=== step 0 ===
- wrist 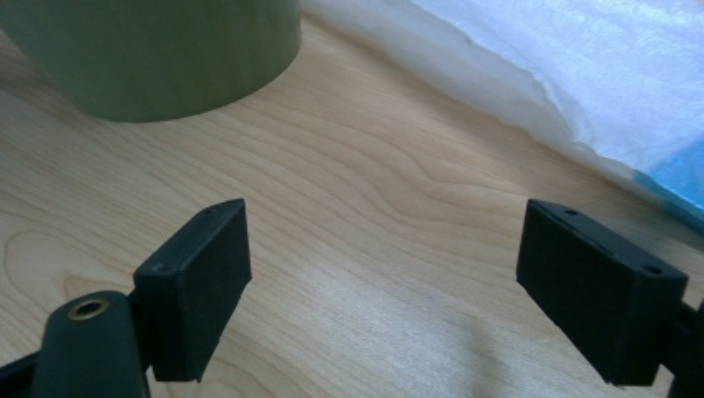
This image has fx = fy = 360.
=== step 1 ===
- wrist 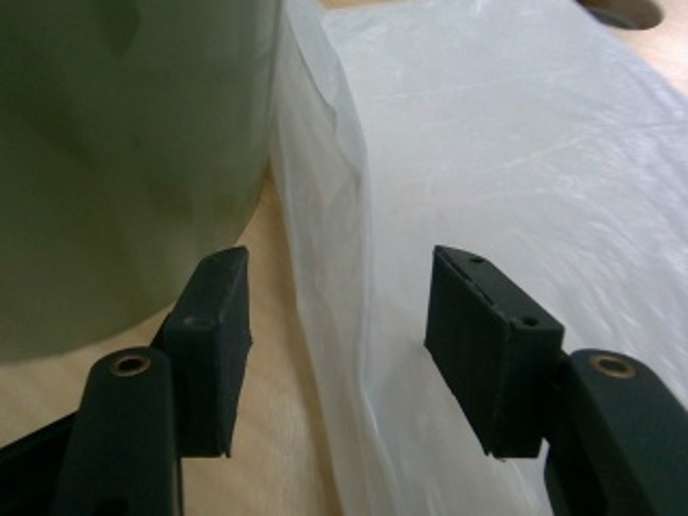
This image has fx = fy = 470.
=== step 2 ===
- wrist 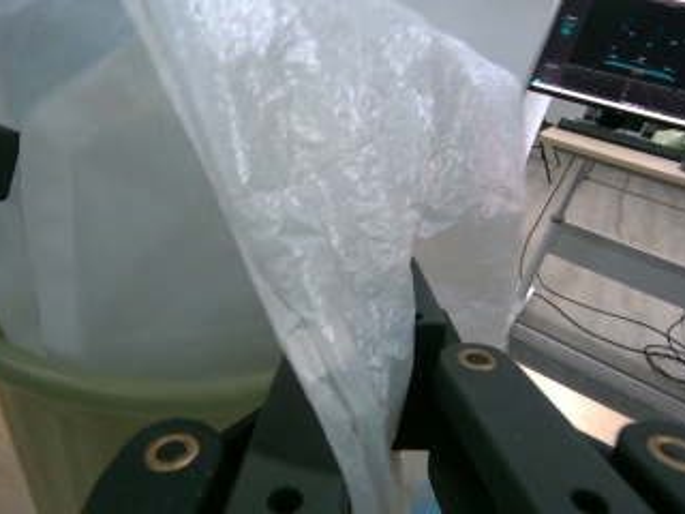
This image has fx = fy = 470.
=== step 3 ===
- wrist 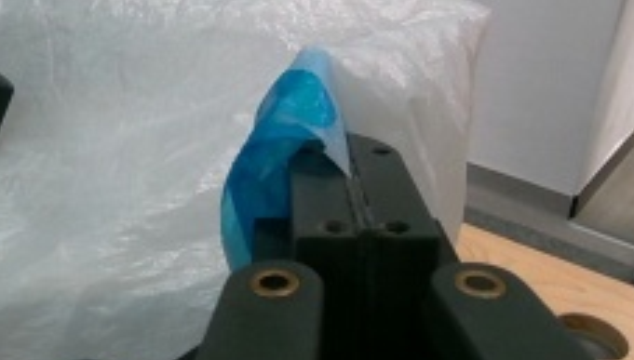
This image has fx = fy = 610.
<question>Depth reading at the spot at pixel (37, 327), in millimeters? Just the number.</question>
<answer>132</answer>
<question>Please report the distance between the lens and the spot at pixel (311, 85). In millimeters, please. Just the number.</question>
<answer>122</answer>
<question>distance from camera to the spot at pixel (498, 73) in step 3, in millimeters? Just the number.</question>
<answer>1808</answer>
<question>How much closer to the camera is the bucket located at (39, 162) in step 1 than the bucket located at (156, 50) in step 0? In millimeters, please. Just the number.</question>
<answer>92</answer>
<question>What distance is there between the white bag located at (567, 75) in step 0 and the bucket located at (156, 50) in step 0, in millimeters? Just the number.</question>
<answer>224</answer>
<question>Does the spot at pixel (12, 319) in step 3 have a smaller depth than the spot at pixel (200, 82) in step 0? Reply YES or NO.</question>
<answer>YES</answer>
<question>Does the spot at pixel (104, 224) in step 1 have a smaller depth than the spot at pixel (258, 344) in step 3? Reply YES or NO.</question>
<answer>NO</answer>
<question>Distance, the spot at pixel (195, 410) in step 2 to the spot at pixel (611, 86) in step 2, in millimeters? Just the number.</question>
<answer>1800</answer>
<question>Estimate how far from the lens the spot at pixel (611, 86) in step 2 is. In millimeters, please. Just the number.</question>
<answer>1561</answer>
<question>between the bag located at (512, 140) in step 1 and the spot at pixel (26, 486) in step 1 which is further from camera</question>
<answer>bag located at (512, 140) in step 1</answer>
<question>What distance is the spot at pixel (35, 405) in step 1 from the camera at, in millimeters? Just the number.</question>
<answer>119</answer>
